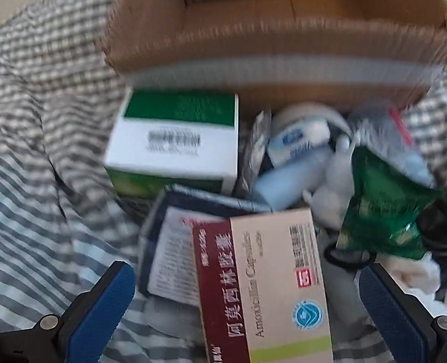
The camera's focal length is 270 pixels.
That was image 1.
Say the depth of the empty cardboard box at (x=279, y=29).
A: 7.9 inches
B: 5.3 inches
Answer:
B
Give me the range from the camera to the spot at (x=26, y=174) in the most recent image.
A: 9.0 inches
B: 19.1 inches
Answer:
A
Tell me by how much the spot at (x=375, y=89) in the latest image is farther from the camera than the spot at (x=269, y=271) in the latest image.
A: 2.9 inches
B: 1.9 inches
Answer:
B
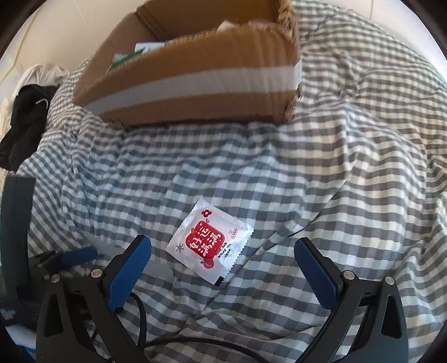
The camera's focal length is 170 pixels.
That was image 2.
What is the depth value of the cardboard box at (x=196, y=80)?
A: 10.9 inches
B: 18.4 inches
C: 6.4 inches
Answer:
C
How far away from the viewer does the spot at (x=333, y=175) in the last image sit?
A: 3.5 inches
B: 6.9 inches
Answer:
B
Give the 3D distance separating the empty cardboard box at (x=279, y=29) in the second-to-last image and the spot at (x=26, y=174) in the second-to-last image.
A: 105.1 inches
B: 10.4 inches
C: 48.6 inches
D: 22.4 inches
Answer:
B
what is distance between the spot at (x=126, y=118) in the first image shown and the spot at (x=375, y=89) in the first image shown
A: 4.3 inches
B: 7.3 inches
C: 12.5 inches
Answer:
B
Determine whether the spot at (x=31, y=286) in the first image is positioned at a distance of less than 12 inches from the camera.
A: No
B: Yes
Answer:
B
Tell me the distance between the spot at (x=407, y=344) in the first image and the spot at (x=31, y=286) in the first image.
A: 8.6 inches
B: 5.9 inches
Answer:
A
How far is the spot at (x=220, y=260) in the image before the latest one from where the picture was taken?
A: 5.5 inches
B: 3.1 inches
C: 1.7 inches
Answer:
A
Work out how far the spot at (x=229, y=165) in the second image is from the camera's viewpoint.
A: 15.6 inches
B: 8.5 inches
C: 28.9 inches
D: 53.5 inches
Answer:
B
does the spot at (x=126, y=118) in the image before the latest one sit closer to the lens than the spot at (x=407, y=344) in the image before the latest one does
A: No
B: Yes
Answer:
A
